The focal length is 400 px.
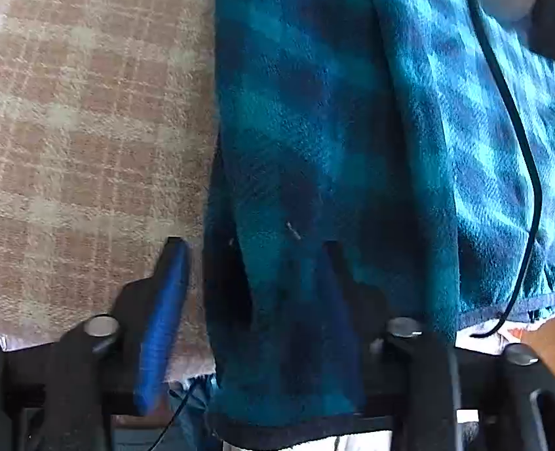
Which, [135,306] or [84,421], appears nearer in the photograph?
[84,421]

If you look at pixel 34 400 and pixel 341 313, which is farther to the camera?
pixel 341 313

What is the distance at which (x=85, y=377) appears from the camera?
64mm

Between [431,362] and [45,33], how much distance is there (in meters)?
0.189

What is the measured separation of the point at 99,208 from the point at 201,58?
0.299 ft

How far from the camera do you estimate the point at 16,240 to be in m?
0.129

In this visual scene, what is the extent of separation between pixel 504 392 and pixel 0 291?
0.156m

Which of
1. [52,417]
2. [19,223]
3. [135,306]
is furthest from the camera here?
[19,223]

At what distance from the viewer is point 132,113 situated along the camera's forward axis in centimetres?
16.1

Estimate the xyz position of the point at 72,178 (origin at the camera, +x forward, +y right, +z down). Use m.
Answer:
(0.144, -0.081, -0.016)

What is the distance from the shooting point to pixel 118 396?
0.065 m

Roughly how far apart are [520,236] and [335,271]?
0.211m

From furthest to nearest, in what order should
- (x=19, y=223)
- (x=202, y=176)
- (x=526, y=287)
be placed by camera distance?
(x=526, y=287), (x=202, y=176), (x=19, y=223)

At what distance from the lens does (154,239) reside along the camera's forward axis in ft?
0.520

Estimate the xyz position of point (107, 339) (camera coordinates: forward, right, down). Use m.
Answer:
(0.075, -0.033, 0.024)

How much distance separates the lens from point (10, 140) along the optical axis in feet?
0.434

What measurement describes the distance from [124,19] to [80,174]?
8.2cm

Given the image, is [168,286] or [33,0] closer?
[168,286]

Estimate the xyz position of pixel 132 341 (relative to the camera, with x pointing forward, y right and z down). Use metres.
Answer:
(0.077, -0.029, 0.025)

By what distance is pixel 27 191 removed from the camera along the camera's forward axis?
134 millimetres

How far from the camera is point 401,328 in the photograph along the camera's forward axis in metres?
0.081

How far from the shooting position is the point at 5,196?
129 mm
